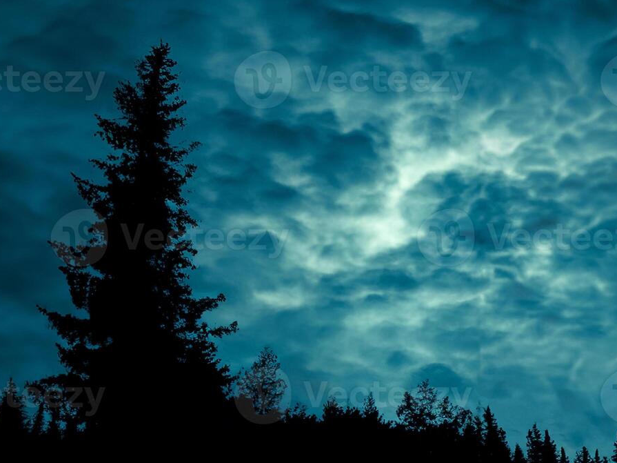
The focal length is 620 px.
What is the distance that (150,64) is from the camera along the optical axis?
28.7 meters

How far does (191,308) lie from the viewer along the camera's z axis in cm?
2673

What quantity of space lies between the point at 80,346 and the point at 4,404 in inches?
1201

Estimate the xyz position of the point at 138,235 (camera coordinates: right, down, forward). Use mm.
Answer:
(-6989, 178, 25386)

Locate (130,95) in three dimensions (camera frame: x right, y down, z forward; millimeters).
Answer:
(-8020, -6087, 28066)

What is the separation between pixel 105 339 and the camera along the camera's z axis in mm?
24527

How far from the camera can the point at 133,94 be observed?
28.1 m

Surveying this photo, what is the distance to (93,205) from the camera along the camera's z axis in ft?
86.2

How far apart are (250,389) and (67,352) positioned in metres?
17.8

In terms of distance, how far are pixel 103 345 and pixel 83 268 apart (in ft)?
10.9

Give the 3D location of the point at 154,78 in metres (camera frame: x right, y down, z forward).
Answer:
(-7.02, -6.91, 28.32)

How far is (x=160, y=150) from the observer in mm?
27323

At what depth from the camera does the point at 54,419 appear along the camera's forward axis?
2426cm

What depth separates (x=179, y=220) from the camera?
27.2m

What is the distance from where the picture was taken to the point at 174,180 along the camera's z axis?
89.5 feet
